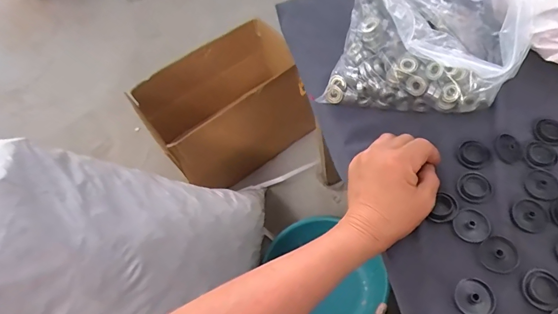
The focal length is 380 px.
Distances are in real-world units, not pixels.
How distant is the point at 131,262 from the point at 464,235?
424mm

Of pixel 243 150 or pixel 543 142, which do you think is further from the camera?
pixel 243 150

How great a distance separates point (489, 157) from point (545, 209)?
0.072 m

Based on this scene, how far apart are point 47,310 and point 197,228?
23.5 cm

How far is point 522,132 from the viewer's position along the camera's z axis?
15.31 inches

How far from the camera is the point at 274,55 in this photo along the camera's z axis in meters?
1.115

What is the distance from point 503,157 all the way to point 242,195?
539mm

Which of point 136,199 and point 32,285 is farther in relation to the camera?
point 136,199

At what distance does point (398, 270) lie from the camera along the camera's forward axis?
13.20 inches

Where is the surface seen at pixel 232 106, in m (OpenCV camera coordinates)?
(-0.098, -0.108, 0.824)

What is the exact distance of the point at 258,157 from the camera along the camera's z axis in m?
0.965

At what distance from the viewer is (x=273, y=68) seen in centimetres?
114.9

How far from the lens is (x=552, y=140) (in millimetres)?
376

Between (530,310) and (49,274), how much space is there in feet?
1.659

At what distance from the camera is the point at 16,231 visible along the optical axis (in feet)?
1.500

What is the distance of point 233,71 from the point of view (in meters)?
1.062

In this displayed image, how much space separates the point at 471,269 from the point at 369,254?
9.7 centimetres

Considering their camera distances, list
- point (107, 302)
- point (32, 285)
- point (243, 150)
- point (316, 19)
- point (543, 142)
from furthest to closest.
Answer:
point (243, 150), point (316, 19), point (107, 302), point (32, 285), point (543, 142)

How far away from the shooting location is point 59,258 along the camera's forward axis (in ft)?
1.557

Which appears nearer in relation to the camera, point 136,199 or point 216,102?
point 136,199

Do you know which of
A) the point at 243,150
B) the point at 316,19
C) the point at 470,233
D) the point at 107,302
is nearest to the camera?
the point at 470,233

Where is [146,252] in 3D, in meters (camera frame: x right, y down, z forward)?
(-0.184, 0.134, 0.546)

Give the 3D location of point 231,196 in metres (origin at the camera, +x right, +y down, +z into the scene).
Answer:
(-0.094, 0.080, 0.778)
